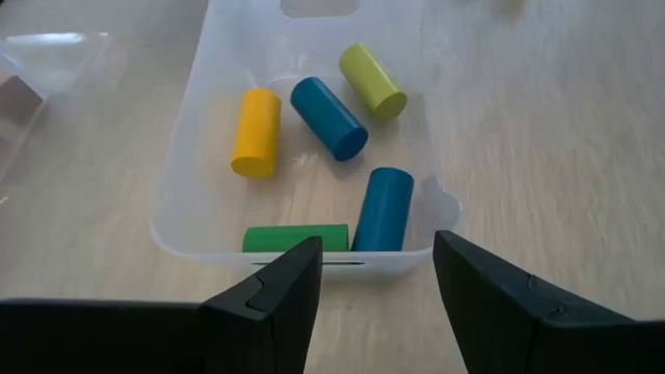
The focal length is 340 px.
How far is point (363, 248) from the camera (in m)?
0.186
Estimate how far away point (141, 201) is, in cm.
24.7
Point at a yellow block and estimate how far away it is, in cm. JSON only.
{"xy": [255, 152], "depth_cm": 22.0}
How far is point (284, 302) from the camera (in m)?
0.062
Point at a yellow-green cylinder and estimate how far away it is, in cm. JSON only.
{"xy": [377, 88], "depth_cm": 23.7}
